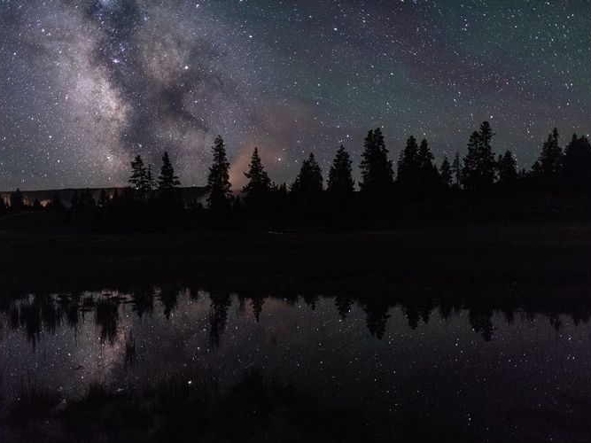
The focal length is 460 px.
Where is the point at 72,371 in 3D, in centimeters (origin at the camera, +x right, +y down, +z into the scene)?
(-518, 349, 1056)

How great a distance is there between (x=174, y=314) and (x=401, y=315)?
8.49m

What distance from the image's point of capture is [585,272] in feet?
81.5

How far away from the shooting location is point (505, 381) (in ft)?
33.6

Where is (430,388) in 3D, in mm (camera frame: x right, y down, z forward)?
(2827, 3515, 9792)

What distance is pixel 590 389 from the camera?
9.65m

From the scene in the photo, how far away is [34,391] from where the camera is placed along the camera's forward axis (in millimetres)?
9095

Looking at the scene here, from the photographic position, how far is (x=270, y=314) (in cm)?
1759

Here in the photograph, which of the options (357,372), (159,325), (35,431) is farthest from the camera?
(159,325)

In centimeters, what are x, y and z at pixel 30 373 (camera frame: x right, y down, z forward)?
(-610, 350, 1044)

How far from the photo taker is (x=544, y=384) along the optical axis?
9983 mm

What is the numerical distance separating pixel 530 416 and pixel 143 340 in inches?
396

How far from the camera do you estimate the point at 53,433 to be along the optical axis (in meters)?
7.31

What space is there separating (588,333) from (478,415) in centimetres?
777

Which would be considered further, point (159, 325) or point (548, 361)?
point (159, 325)

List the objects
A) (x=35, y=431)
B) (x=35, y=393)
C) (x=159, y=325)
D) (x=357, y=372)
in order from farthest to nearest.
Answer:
1. (x=159, y=325)
2. (x=357, y=372)
3. (x=35, y=393)
4. (x=35, y=431)

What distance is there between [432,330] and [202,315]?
815 centimetres

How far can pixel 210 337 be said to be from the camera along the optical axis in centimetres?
1396

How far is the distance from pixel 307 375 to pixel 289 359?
50.8 inches

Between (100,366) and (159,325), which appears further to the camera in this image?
(159,325)

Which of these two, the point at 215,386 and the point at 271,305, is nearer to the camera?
the point at 215,386

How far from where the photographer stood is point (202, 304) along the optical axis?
19.4 m

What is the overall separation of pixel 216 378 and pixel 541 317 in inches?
468
